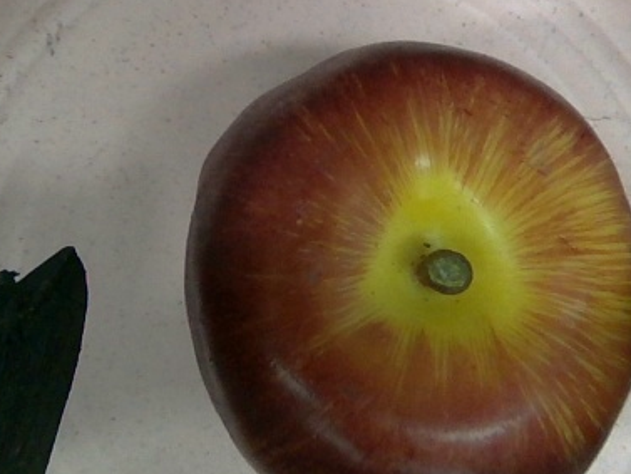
Prompt: Which direction, right or left, would you tug the apple at (x=414, y=290) to get it nearer the middle of the image?
Response: left

Prompt: Which half of the picture (right or left) would you mask so that the apple at (x=414, y=290) disappears?
Response: right

Prompt: Which of the image's two halves, left or right, should you print if you want the part of the plate at (x=34, y=99) in the print?
Response: left

